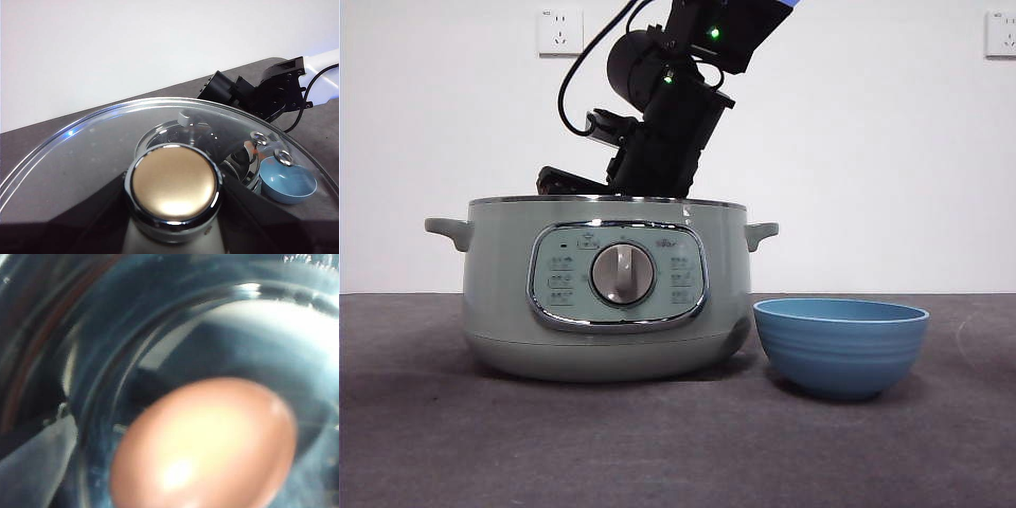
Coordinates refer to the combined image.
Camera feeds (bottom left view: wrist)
- What is the lateral distance, with direction, from the gripper tips to the reddish-brown egg at (204, 453) (mm)? Leave out the unit. Use signs: + is left.
= +2
- Tell me the distance from the viewpoint to the reddish-brown egg at (204, 453). [mm] Leave out the unit.
= 103
